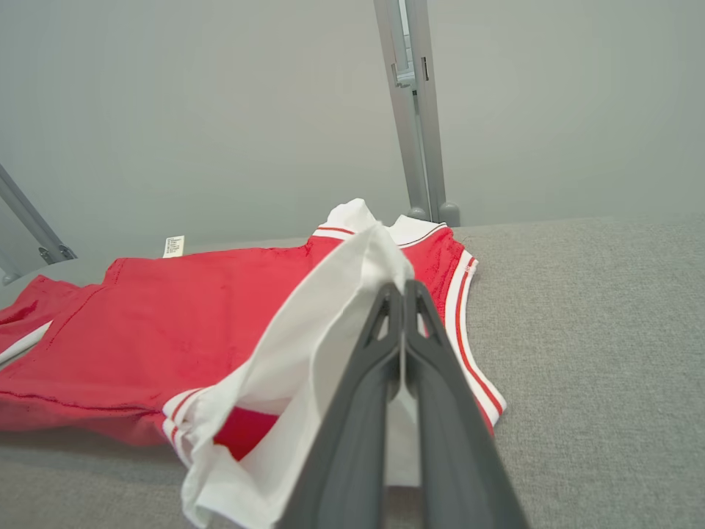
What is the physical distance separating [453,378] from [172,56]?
2.613ft

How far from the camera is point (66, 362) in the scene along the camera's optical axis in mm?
347

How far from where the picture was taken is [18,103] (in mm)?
819

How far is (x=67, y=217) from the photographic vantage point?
1007 millimetres

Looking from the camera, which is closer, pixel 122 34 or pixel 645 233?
pixel 645 233

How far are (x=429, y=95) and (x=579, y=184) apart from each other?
31.2 cm

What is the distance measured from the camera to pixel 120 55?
0.696 metres

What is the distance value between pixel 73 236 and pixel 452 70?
106.5cm

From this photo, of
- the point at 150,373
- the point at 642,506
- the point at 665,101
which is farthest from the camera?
the point at 665,101

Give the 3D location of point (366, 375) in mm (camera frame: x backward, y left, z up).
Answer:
(-73, -3, -22)

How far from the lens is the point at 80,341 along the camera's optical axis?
0.370m

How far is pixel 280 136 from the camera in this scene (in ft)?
2.333

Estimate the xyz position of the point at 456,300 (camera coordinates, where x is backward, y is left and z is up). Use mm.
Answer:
(-287, -84, -29)

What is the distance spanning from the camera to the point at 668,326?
0.748 feet

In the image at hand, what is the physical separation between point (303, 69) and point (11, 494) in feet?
2.079

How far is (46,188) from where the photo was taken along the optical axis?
963mm

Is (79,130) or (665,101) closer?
(665,101)
